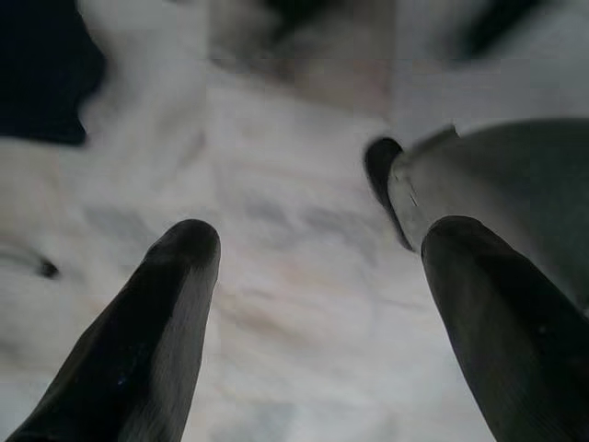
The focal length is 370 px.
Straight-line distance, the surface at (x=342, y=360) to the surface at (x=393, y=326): 107 millimeters.
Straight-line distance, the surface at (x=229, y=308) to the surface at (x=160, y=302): 599 millimeters.
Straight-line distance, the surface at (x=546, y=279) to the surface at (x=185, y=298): 70 millimeters.
